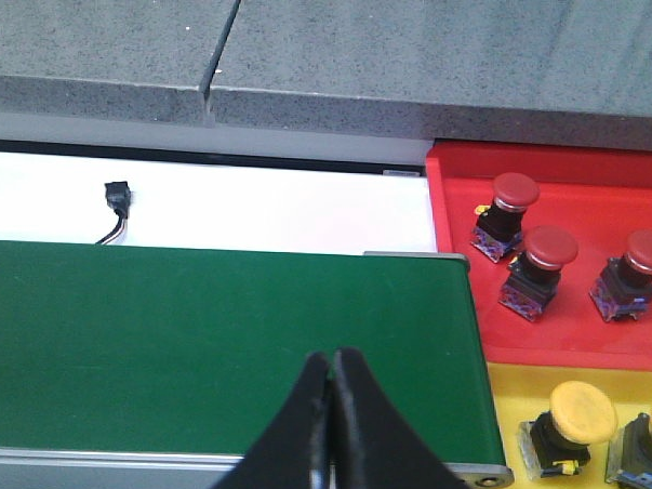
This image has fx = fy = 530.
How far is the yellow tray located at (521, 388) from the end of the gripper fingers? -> around 312 millimetres
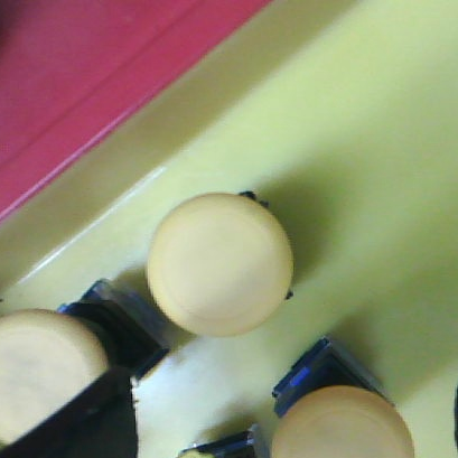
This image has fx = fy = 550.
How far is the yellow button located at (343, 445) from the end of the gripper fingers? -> around 35 millimetres
